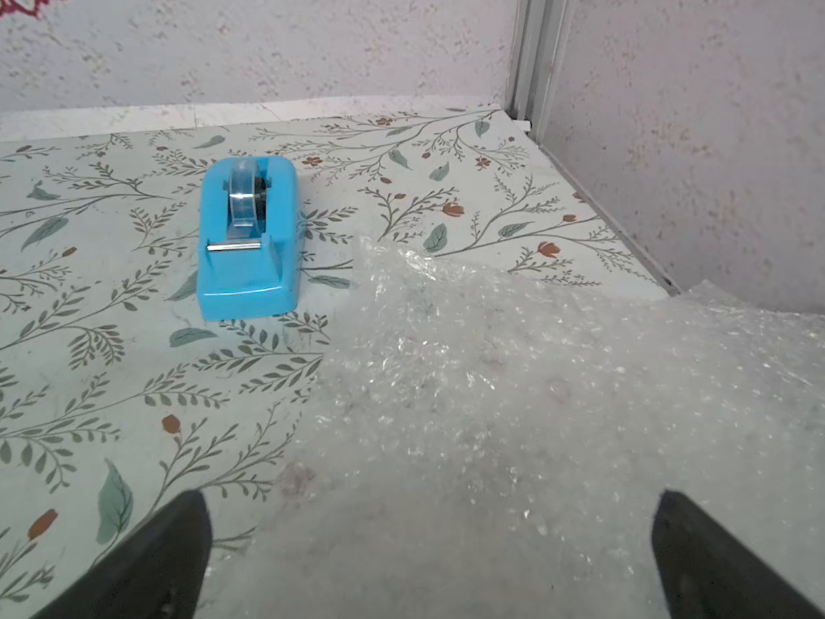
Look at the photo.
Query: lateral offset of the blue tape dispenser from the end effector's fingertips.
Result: Left by 9.5 centimeters
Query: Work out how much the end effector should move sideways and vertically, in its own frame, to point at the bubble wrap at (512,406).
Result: Right by 3.7 centimeters / down by 6.9 centimeters
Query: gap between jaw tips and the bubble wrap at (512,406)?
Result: 13.1 centimeters
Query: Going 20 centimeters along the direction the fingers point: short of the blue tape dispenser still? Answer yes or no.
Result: No
